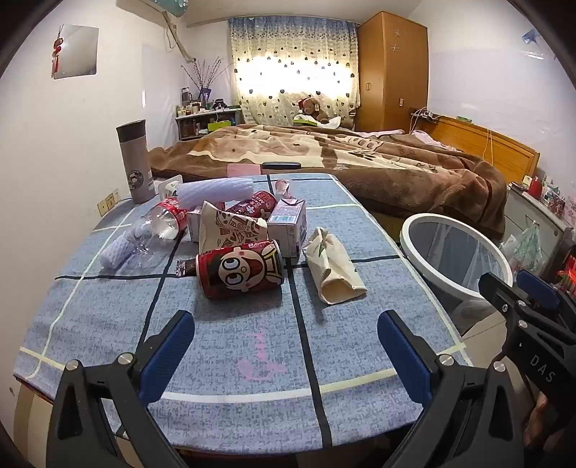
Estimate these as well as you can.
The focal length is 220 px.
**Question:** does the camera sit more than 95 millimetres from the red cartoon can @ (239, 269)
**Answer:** Yep.

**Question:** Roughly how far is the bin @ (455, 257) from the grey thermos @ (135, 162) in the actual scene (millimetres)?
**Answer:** About 739 millimetres.

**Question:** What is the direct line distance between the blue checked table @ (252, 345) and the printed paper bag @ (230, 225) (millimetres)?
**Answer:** Roughly 133 millimetres.

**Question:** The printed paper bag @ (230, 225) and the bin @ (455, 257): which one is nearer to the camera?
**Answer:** I'd say the printed paper bag.

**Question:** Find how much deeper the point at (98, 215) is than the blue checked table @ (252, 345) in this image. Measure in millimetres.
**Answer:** About 808 millimetres further away.

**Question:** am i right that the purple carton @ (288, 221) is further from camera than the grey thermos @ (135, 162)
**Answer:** Nope.

